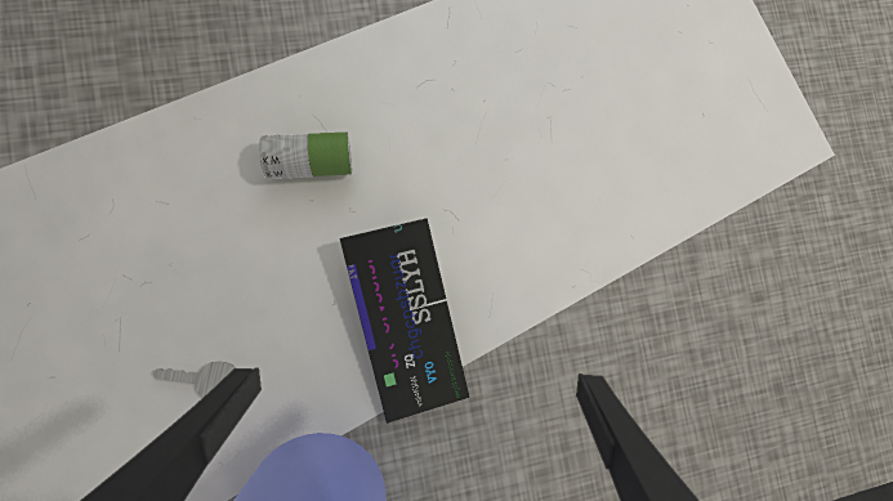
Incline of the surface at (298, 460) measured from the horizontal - 90°
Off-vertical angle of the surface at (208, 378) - 90°
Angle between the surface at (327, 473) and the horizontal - 90°
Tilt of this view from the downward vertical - 9°
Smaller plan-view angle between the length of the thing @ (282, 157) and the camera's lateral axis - 6°
